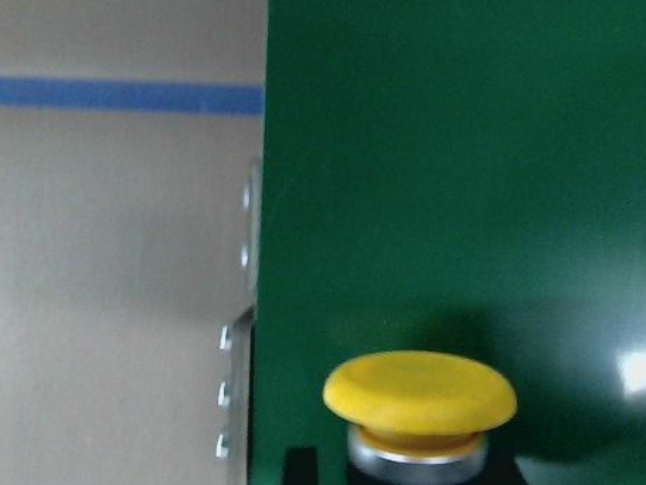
### How far into the scene is the surface at (x=316, y=282), counting from the camera? A rough figure will do.
About 6 inches

### What's the camera depth reading for the surface at (x=598, y=33)? A rough figure will do.
About 6 inches

### Quick one: the surface at (x=425, y=438) nearer the lens than the surface at (x=257, y=478)?
Yep

### Depth to the surface at (x=87, y=131), please. A rough figure will do.
About 9 inches

### Quick check: how far is the surface at (x=257, y=478) from the surface at (x=425, y=438)? A rough figure will do.
About 2 inches

### Tell me how far into the scene the surface at (x=483, y=282) sits, measured from the camera. A rough figure will do.
About 6 inches

